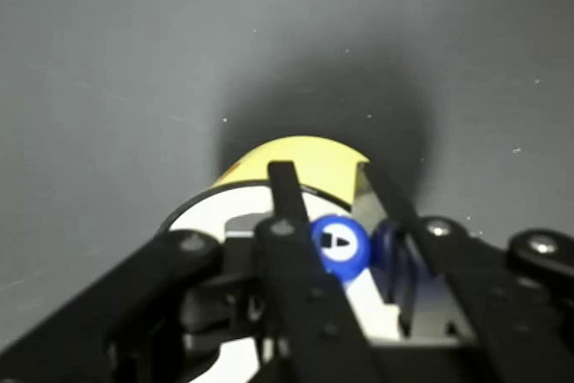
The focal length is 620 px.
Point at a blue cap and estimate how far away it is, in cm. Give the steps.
Pixel: (339, 237)
Endpoints: (331, 215), (357, 276)
Span in pixels = sqrt((357 - 331)**2 + (276 - 215)**2) = 66 px
Actual span ~ 1.6 cm
Distance from the camera = focal length * actual span / span in pixels = 620 * 1.6 / 66 = 15.0 cm
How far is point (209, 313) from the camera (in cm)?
12.0
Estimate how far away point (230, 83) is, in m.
0.28
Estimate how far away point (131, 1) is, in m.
0.29
